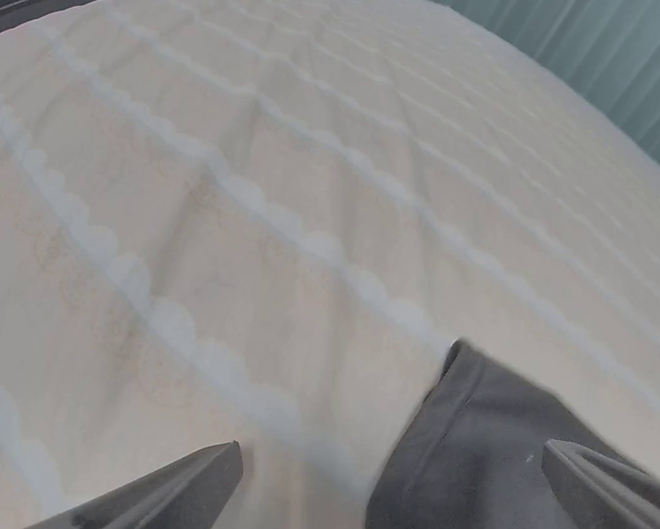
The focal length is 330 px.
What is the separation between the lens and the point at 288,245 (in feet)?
0.558

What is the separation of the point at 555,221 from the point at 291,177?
0.777 ft

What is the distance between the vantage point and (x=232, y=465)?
9.0 cm

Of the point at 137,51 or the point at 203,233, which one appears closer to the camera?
the point at 203,233

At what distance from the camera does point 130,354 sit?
0.120 metres

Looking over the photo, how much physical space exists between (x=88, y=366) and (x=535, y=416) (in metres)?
0.203

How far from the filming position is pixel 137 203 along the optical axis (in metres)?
0.160

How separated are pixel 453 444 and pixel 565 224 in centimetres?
24.9

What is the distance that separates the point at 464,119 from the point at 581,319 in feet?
0.792

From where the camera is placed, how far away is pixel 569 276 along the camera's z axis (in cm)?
21.9

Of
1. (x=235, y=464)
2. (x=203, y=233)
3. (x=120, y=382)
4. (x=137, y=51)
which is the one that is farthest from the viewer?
(x=137, y=51)

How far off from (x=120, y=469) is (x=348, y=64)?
383 millimetres

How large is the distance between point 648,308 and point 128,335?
408 millimetres

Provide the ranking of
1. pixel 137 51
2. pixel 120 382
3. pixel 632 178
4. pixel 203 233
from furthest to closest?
pixel 632 178 → pixel 137 51 → pixel 203 233 → pixel 120 382

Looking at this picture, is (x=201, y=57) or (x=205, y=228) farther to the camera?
(x=201, y=57)

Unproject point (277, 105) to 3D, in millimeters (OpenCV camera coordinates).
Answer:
(-43, -122, 244)

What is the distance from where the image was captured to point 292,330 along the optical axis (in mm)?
144

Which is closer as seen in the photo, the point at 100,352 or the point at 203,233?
the point at 100,352

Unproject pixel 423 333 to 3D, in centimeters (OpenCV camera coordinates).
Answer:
(4.7, 3.5, 15.9)

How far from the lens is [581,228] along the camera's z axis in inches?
10.60

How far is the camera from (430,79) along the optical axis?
1.218 feet

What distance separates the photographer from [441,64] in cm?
43.0

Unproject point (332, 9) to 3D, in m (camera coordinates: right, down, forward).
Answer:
(-0.011, -0.412, 0.462)
